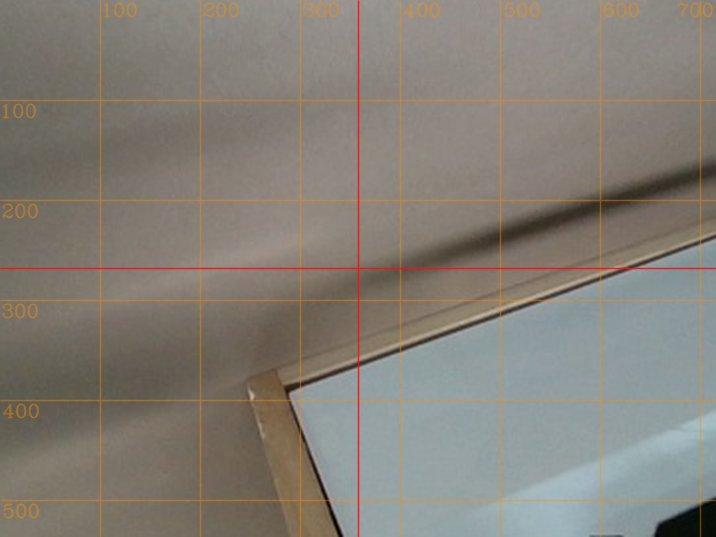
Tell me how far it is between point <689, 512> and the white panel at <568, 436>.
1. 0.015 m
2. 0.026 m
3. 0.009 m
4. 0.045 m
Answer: 4. 0.045 m
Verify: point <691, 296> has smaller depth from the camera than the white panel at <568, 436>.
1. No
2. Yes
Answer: 1. No
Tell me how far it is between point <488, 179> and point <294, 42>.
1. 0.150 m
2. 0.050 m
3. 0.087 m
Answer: 3. 0.087 m
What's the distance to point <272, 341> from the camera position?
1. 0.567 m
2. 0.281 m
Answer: 2. 0.281 m
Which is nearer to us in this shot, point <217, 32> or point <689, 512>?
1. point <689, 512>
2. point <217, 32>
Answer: 1. point <689, 512>
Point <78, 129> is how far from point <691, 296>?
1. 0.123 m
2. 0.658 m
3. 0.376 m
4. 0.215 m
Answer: 4. 0.215 m
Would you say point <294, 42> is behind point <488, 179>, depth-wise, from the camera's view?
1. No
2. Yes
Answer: 1. No
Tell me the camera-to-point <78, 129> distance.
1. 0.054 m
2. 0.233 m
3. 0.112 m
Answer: 2. 0.233 m
